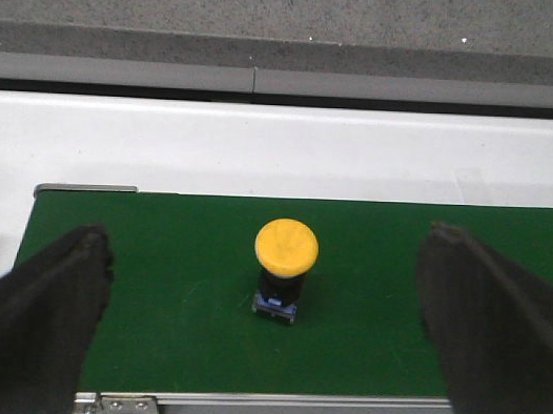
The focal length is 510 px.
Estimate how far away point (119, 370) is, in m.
0.326
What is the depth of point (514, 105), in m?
0.594
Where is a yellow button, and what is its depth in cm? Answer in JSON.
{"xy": [287, 245], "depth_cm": 31.2}
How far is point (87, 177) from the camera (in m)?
0.495
